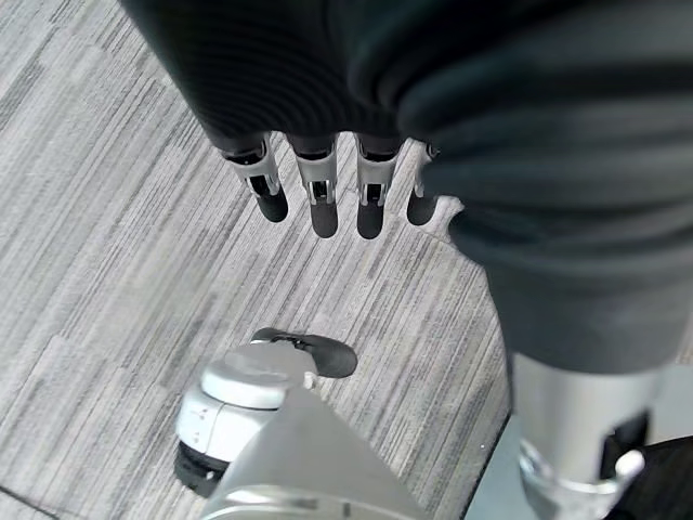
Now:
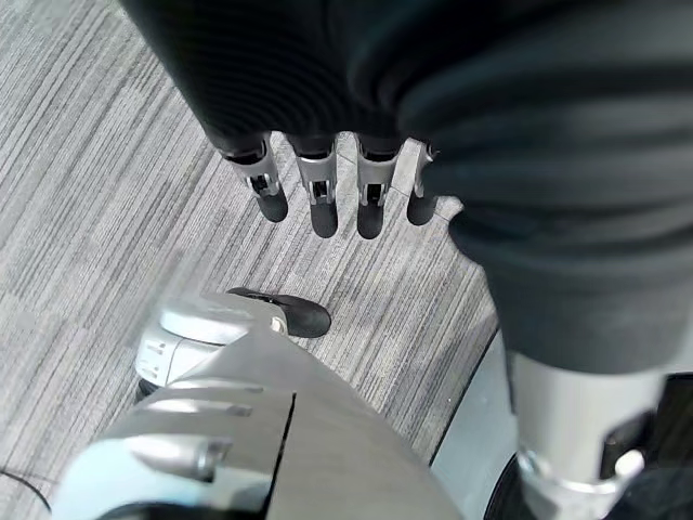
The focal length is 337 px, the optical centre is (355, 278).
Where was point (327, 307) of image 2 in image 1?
[353, 346]
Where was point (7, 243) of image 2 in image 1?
[57, 287]
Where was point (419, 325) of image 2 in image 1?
[448, 365]
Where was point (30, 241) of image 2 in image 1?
[78, 285]
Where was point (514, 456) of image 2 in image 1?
hidden
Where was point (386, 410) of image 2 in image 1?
[414, 455]
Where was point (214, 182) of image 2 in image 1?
[247, 227]
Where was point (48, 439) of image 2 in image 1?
[82, 476]
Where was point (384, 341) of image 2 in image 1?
[412, 382]
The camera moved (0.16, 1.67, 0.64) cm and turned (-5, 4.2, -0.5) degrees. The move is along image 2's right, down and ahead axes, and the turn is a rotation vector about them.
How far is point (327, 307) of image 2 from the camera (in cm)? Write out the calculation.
In image 1: (353, 346)
Lens distortion: small
With the camera's turn undone = (353, 346) rotated by (5, -4.2, 0.5) degrees = (328, 316)
Shift in y = 316 - 307 = 9 px, too small to triangulate
Estimated depth ≈ 56.0 cm
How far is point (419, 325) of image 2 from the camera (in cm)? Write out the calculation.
In image 1: (448, 365)
Lens distortion: small
With the camera's turn undone = (448, 365) rotated by (5, -4.2, 0.5) degrees = (420, 334)
Shift in y = 334 - 325 = 9 px, too small to triangulate
Estimated depth ≈ 57.4 cm
